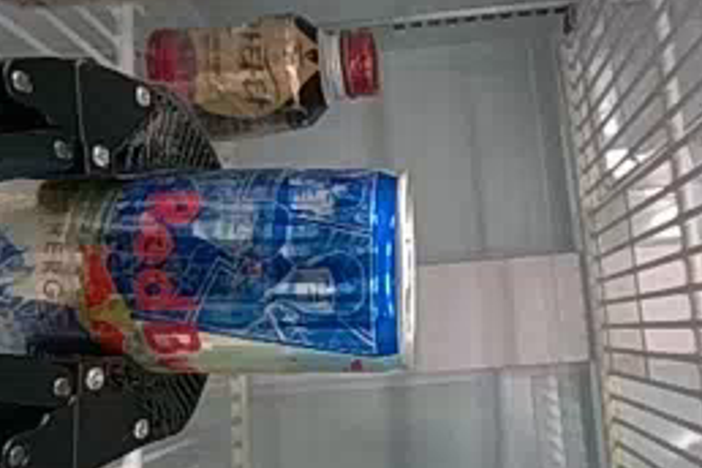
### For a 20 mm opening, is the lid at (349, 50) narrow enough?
no

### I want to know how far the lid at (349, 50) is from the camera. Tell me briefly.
Depth: 336 mm.

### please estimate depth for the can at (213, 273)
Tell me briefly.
Maybe 136 mm.

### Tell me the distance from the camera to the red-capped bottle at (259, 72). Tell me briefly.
It's about 324 mm away.

